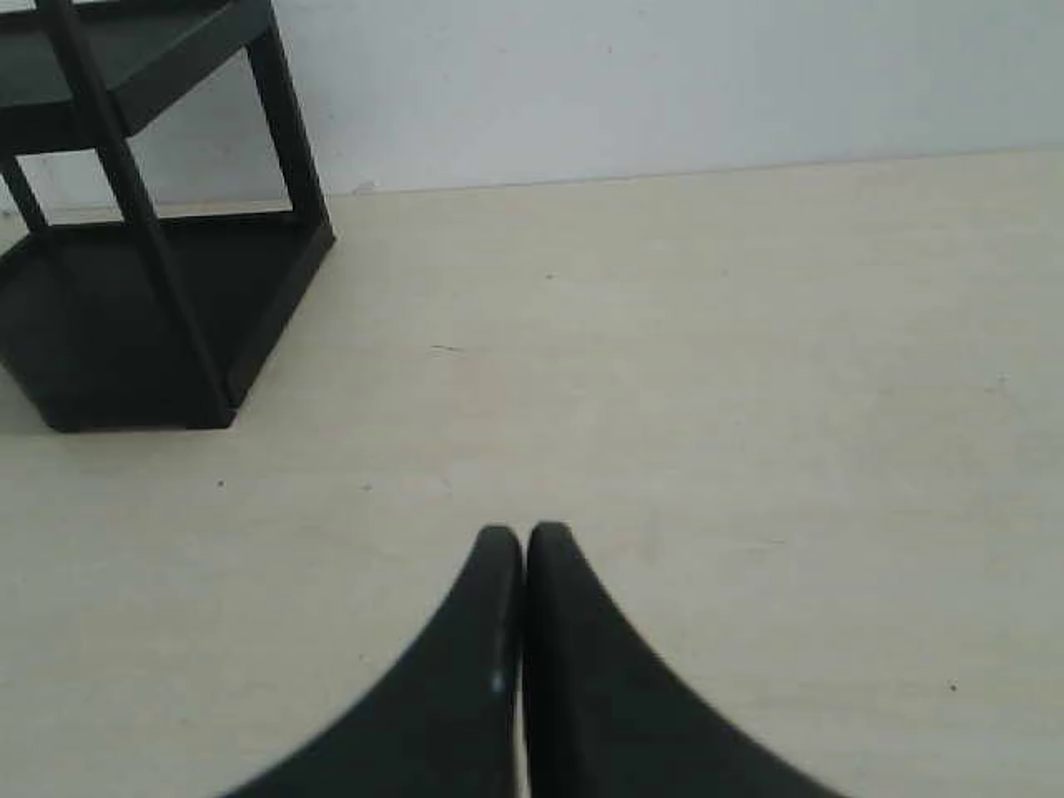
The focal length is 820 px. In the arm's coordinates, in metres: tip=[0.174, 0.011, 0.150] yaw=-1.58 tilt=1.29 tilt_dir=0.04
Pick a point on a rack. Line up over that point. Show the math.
Rack: at (150, 248)
Where the gripper would land: below the image
Offset right in the image ≈ -0.192 m
Offset up in the image ≈ 0.273 m
Image right, in the arm's axes = (cos(yaw), sin(yaw)) = (cos(-1.58), sin(-1.58)) = (-0.009, -1.000)
Image up, in the arm's axes = (-sin(yaw), cos(yaw)) = (1.000, -0.009)
Move = offset right × image right + offset up × image up = -0.192 × (-0.009, -1.000) + 0.273 × (1.000, -0.009) = (0.275, 0.190) m
New position = tip + move = (0.174, 0.011) + (0.275, 0.190) = (0.449, 0.201) m
Distance to move = √(0.275² + 0.190²) = 0.334 m
Already lined up (within 0.02 m)? 0.334 ≥ 0.02, so no
